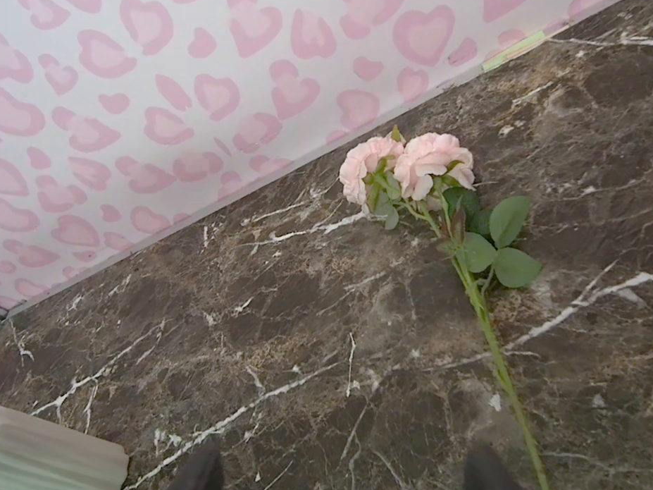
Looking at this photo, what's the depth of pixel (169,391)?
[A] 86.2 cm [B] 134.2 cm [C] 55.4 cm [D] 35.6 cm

[C]

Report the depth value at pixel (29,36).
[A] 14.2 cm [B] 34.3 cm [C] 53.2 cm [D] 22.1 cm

[C]

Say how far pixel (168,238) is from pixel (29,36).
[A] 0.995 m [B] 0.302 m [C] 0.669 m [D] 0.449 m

[B]

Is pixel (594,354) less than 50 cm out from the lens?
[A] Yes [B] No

[A]

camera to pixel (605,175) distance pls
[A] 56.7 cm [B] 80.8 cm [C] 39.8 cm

[C]

